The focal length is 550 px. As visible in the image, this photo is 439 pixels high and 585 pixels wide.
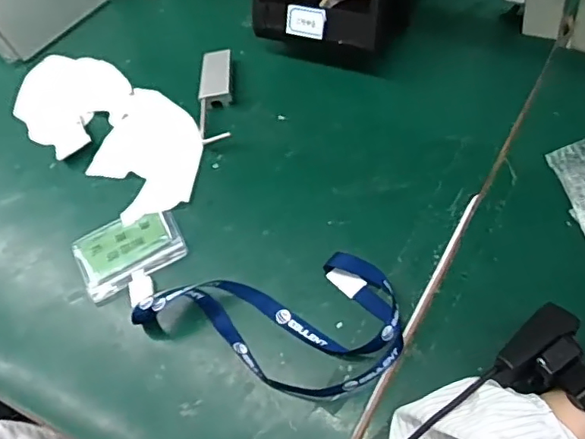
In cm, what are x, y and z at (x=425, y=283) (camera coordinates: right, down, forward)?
(11.7, 5.6, 47.6)

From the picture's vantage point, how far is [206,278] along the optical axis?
1.759 ft

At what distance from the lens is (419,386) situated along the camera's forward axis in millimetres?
423

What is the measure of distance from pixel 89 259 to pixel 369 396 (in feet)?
1.006

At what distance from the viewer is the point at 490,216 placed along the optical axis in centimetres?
49.7

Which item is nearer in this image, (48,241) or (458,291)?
(458,291)

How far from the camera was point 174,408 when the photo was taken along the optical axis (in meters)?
0.469

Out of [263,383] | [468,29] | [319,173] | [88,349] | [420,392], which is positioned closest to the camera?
[420,392]

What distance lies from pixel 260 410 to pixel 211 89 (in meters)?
0.369

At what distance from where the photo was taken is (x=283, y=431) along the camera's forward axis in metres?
0.438

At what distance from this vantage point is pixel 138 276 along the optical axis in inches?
21.59

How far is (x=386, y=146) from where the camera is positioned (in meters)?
0.576

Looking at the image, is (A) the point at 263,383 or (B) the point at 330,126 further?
(B) the point at 330,126

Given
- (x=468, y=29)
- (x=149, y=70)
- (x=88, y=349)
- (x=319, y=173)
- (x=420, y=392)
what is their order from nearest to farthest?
(x=420, y=392)
(x=88, y=349)
(x=319, y=173)
(x=468, y=29)
(x=149, y=70)

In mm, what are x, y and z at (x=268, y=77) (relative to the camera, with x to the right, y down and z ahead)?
(-24, -166, 679)

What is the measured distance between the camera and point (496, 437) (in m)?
0.328

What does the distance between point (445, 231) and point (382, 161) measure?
0.109 meters

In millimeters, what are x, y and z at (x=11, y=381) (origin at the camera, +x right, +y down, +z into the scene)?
(-234, 138, 508)

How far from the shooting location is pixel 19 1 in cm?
76.2

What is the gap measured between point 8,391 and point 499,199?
462 mm

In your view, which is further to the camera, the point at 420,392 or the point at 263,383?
the point at 263,383

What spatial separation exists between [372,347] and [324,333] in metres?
0.050

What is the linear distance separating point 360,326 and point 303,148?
214 mm
